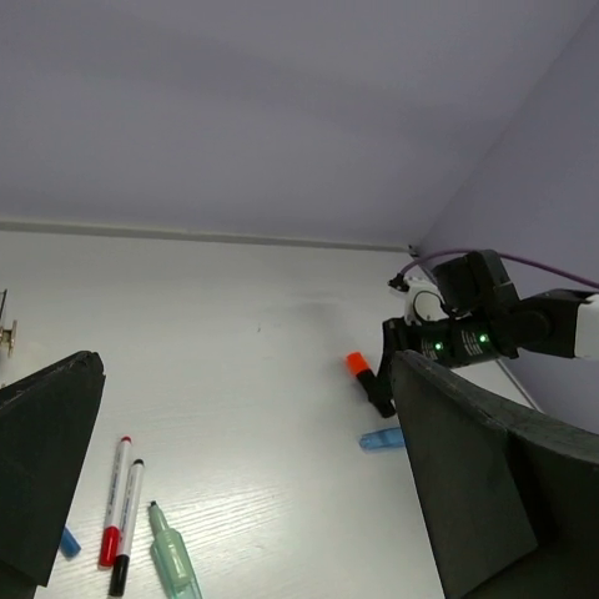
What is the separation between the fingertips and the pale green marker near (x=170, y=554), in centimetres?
roughly 35.8 cm

